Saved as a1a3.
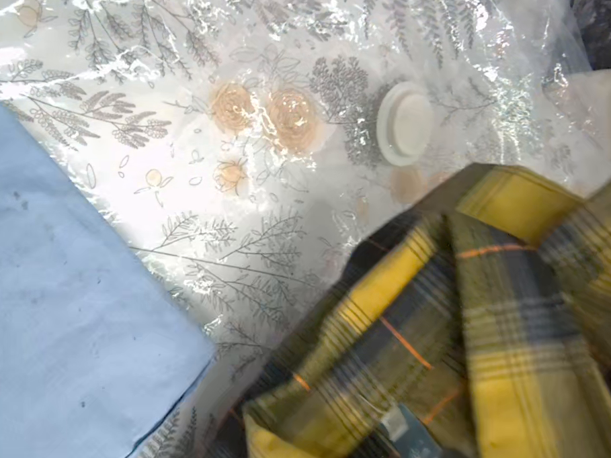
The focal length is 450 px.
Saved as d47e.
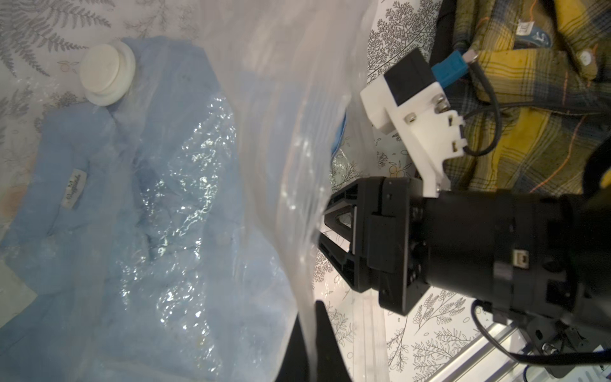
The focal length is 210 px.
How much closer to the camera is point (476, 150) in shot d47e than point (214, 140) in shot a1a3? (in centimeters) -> 8.7 cm
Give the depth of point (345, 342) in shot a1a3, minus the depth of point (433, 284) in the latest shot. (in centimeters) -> 10.1 cm
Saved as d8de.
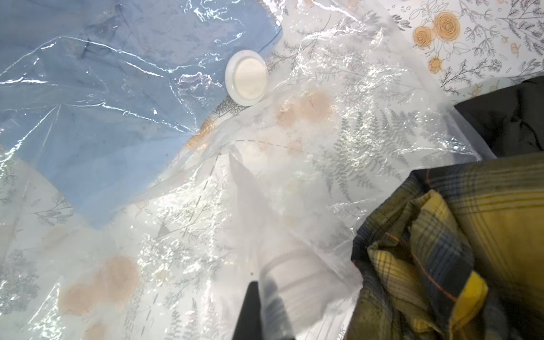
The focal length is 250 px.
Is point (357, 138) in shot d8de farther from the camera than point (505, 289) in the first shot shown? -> yes
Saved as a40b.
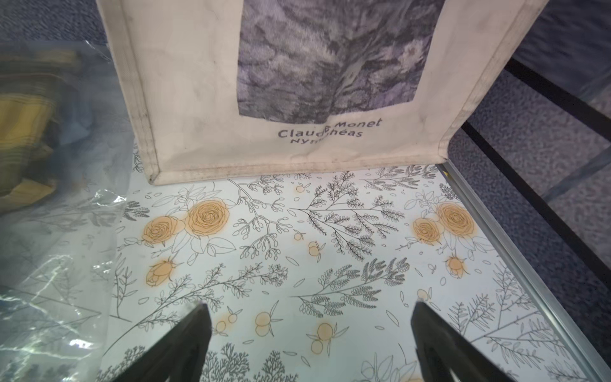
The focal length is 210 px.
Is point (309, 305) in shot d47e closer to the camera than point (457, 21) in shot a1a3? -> yes
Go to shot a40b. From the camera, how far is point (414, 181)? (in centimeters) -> roughly 26.8 cm
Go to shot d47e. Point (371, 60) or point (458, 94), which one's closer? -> point (458, 94)
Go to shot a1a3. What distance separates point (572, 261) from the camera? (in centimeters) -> roughly 21.7 cm
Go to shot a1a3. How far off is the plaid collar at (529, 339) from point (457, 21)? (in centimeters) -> roughly 26.7 cm
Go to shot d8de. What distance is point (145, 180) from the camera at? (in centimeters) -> roughly 26.9 cm
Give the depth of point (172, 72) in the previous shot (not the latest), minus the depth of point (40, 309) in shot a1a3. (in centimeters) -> 6.0 cm
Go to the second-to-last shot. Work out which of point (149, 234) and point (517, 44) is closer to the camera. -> point (149, 234)
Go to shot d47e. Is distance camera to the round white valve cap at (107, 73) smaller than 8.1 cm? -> no
